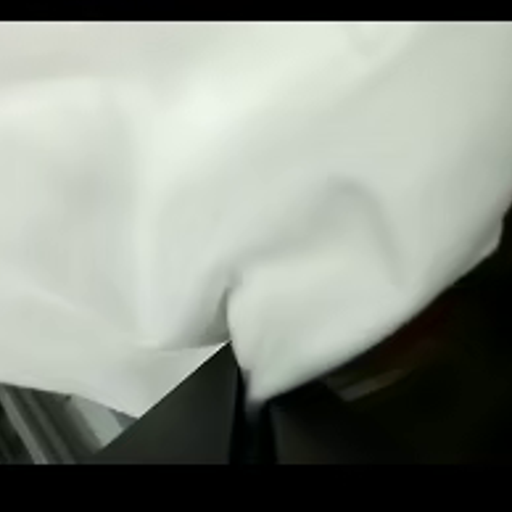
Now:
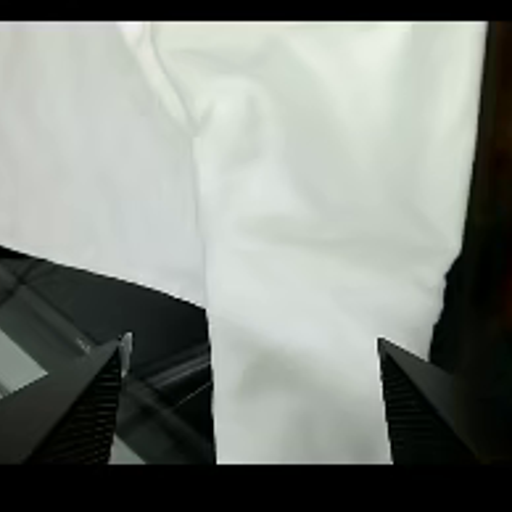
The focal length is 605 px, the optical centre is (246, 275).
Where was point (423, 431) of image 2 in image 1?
on the gripper
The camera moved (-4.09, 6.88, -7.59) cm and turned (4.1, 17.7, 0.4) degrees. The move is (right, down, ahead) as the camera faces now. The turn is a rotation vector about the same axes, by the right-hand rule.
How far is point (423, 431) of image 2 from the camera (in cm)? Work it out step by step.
In image 1: it moves with the camera, so can't triangulate
Estimated depth: about 15.7 cm
